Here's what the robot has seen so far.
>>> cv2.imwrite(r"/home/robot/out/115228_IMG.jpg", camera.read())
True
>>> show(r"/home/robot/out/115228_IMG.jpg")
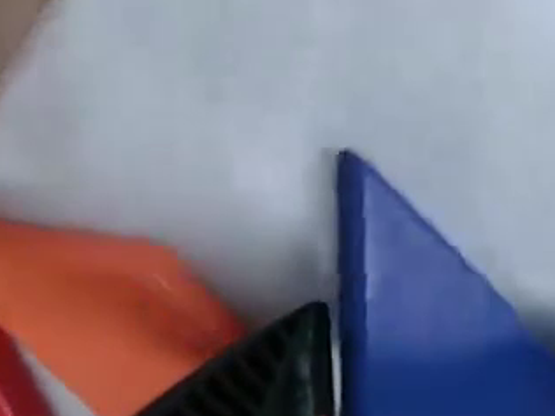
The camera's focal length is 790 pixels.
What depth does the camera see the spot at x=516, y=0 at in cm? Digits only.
10.1
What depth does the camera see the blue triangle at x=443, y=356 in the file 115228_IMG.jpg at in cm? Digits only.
11.9
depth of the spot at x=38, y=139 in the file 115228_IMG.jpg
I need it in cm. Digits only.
12.2
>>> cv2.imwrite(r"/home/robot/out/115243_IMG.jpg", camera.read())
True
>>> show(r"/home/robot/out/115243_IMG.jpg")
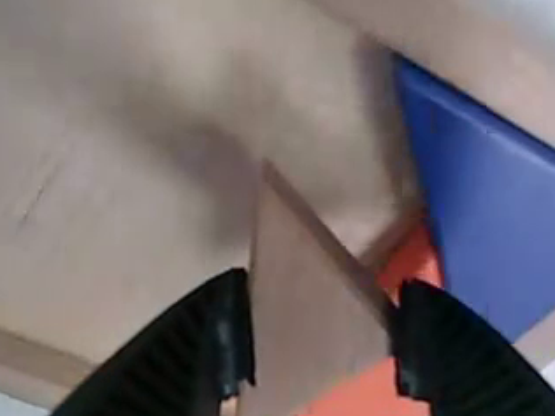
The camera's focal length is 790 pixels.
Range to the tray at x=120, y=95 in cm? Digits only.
12.6
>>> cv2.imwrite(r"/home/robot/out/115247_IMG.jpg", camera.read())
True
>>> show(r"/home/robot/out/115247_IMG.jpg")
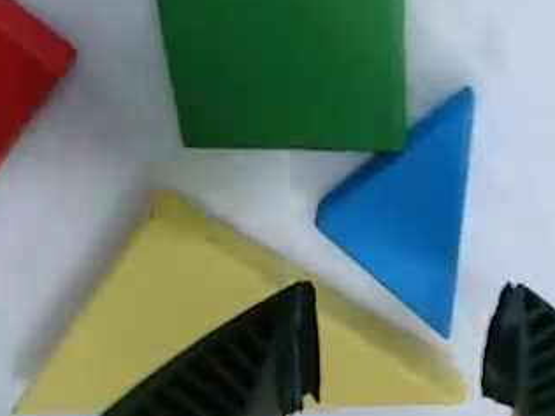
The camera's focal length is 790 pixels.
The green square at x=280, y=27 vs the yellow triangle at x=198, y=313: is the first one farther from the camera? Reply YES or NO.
NO.
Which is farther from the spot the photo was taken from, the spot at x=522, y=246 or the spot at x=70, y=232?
spot at x=70, y=232
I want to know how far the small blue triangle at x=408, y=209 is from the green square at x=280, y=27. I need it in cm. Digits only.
3.6
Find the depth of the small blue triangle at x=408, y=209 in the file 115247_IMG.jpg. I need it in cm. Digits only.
12.9
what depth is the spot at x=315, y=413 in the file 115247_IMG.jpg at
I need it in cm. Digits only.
17.0
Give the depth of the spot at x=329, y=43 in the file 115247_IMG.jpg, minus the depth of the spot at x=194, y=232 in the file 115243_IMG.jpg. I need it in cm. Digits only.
-2.7
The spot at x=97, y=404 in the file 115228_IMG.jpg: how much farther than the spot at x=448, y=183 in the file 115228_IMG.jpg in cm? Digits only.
2.1
